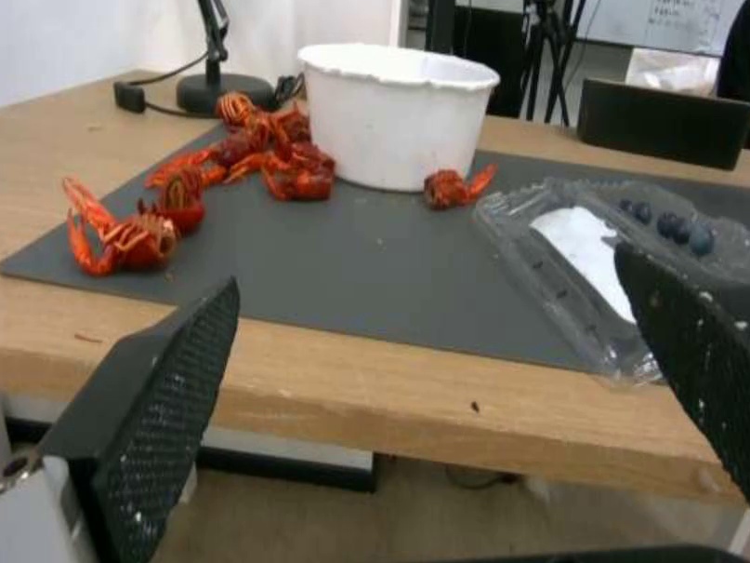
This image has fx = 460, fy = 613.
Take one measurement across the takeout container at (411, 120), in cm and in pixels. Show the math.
Actual span ≈ 18.0 cm
Opposite edges: (308, 108), (480, 129)
Span in the image = √((480 - 308)² + (129 - 108)²) = 173 px
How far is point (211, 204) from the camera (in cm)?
40.6
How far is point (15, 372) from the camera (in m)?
0.248
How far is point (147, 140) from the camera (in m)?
0.542
